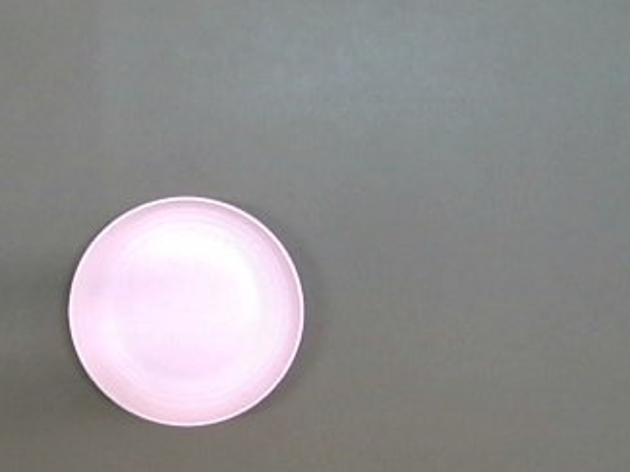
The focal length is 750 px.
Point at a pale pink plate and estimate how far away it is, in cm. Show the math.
Pixel: (186, 302)
Edges: (70, 311), (302, 311)
Apparent size = 302 - 70 = 232 px
Actual size ≈ 19.6 cm
Depth = focal length × actual size / apparent size = 750 × 19.6 / 232 = 63.4 cm
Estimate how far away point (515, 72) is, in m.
0.637
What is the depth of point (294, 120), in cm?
63.4
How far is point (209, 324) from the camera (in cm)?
65.0
